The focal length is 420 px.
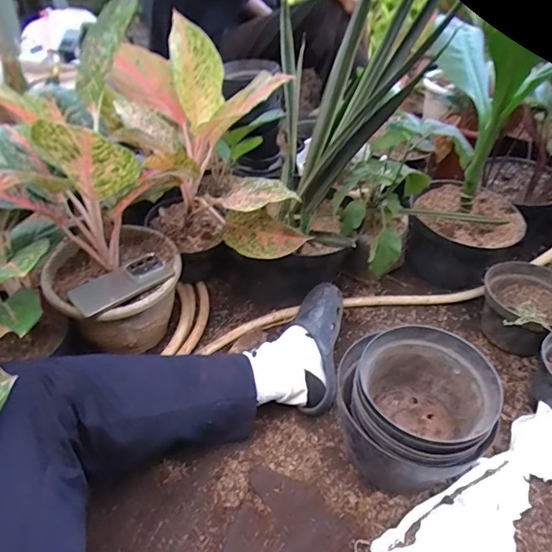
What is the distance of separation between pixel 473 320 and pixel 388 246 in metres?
0.281

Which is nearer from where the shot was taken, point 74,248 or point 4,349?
point 4,349

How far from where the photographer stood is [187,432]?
1.969 feet

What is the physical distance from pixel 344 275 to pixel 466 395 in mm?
399

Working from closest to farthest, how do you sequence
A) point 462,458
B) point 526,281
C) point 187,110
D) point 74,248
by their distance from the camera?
point 462,458
point 187,110
point 74,248
point 526,281

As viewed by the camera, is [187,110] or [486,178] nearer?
[187,110]

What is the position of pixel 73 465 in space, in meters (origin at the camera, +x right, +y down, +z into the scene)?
(-0.231, 0.216, 0.474)

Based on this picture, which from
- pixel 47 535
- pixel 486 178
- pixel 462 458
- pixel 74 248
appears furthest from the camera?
pixel 486 178

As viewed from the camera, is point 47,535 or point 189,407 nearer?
point 47,535

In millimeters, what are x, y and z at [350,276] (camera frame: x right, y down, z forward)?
(171, 2, 963)

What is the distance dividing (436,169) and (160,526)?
1.181 meters

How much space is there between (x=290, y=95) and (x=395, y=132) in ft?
0.696

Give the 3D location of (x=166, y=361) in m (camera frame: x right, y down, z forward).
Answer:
(-0.157, 0.123, 0.600)

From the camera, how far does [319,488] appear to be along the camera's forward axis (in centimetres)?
64.5

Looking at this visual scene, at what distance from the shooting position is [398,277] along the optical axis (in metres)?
1.026

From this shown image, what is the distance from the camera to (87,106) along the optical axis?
59.2cm

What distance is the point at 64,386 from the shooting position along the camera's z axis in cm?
49.9

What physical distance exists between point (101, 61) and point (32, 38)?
865 millimetres

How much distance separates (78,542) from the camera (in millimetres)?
437

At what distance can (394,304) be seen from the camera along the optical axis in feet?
3.074

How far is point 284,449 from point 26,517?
393 millimetres

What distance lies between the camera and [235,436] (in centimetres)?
68.6

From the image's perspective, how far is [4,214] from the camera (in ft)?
1.954
